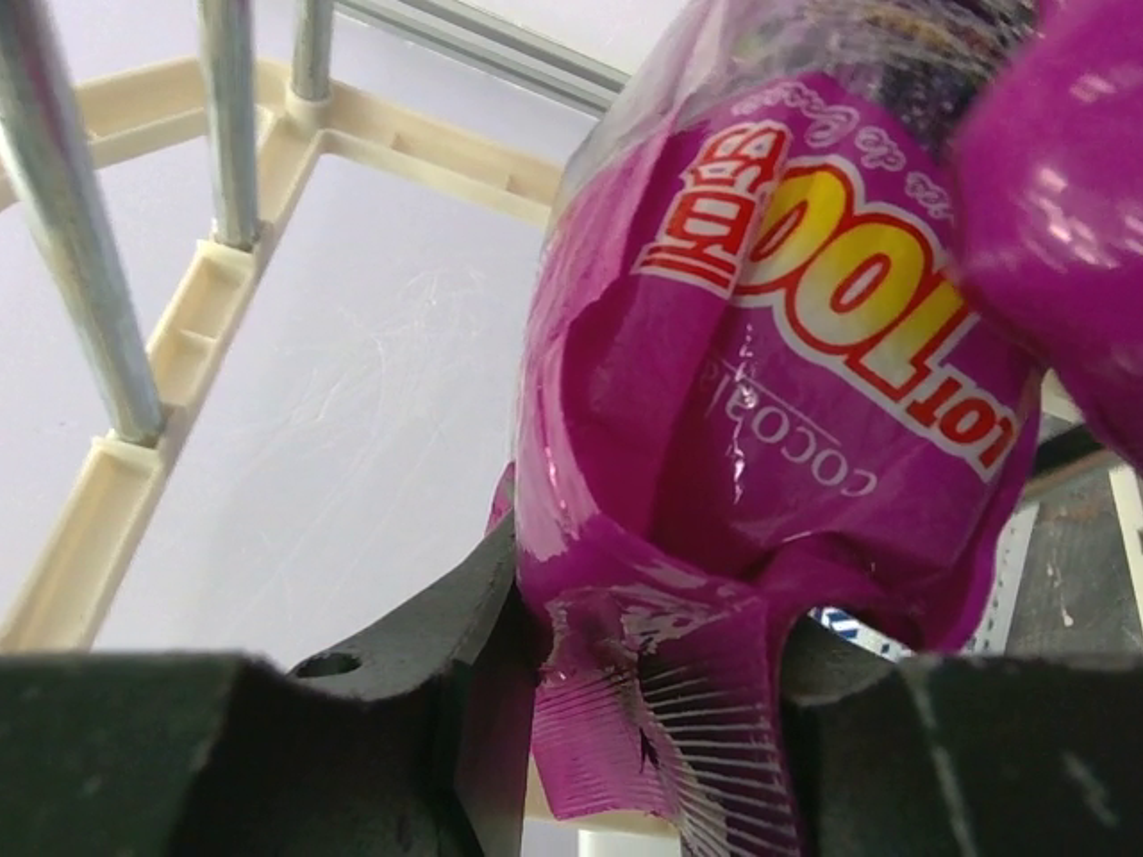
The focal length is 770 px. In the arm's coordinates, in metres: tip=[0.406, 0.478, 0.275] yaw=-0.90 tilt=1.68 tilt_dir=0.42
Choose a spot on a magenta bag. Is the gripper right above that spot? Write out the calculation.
Magenta bag: at (781, 402)
Going straight down, the gripper lands at: (598, 518)
Error right in the picture ≈ 0.060 m
Error up in the picture ≈ -0.046 m (as if seen from straight overhead; perspective puts the point's pixel above the landing spot)
Picture right, in the arm's axes = (cos(yaw), sin(yaw)) = (cos(-0.90), sin(-0.90)) = (0.622, -0.783)
Picture up, in the arm's axes = (-sin(yaw), cos(yaw)) = (0.783, 0.622)
Move = error right * picture right + error up * picture up = 0.060 * (0.622, -0.783) + (-0.046) * (0.783, 0.622) = (0.001, -0.076) m
New position = tip + move = (0.406, 0.478) + (0.001, -0.076) = (0.407, 0.402) m
Length of the move = sqrt(0.001^2 + (-0.076)^2) = 0.076 m
Lined up (within 0.02 m)? 0.076 >= 0.02, so no
